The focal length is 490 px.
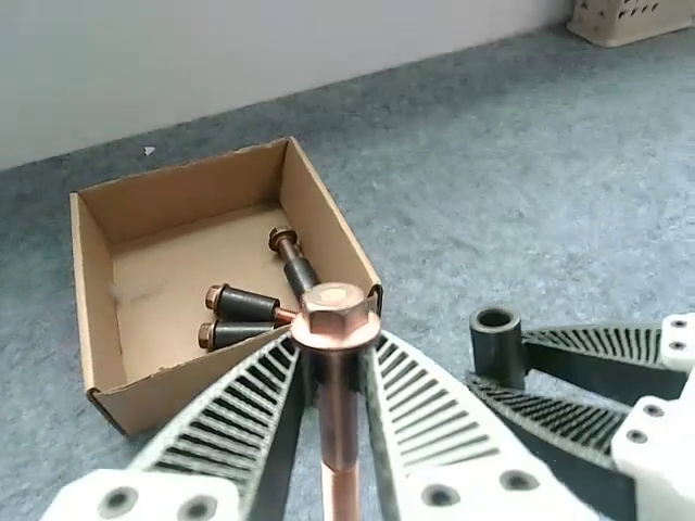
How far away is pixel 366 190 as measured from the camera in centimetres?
39.2

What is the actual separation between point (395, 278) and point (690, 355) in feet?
0.650

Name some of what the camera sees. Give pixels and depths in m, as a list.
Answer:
- copper bolt (338, 326): 0.115 m
- pale basket (630, 18): 0.533 m

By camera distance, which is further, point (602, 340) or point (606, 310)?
point (606, 310)

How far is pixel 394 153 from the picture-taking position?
0.424 metres

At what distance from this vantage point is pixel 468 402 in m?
0.094

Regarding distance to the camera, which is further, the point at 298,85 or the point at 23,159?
the point at 298,85

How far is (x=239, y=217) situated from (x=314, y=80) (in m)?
0.199

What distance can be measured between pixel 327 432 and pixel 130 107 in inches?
15.62

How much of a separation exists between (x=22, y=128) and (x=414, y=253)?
335 mm

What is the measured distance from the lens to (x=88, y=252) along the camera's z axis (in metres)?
0.292

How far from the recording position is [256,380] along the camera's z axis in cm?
10.5

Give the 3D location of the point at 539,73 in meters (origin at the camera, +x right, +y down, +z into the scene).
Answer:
(0.201, -0.196, 0.514)

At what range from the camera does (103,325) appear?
27.6cm

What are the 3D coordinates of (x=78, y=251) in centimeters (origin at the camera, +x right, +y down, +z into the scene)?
(-15.3, -0.6, 28.0)

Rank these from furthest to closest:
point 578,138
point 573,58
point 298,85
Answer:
point 573,58, point 298,85, point 578,138

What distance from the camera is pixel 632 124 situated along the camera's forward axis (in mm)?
449

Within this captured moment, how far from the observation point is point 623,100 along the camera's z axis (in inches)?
18.76
